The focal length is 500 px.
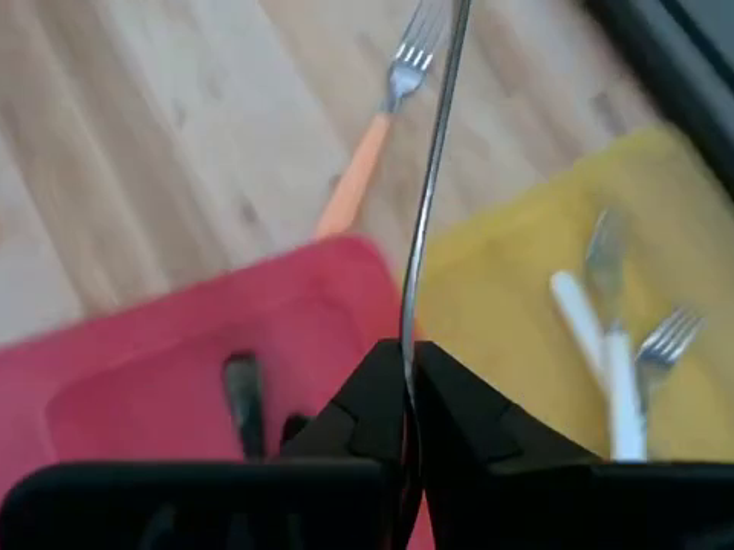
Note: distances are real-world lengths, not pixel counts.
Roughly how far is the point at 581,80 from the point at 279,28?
0.214 m

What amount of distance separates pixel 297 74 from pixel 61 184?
0.154m

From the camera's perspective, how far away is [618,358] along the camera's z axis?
10.99 inches

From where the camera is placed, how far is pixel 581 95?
13.80 inches

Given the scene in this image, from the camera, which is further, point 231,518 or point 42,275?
point 42,275

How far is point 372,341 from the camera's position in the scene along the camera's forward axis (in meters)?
0.274

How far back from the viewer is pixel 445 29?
346mm

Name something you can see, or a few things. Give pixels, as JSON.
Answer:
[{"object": "slim dark fork", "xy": [433, 161]}]

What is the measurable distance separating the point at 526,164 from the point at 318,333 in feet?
0.578

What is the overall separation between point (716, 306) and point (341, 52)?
0.288 meters

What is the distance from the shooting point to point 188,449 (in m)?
0.245

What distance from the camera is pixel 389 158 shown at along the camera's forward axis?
12.22 inches

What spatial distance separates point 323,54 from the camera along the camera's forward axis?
0.324 meters

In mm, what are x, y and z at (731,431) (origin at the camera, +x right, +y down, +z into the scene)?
(215, 92, 293)

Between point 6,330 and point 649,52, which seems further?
point 649,52

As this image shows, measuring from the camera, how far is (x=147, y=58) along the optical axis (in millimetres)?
301

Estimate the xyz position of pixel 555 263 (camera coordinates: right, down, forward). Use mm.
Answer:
(117, -7, 310)

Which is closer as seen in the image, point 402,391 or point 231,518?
point 231,518
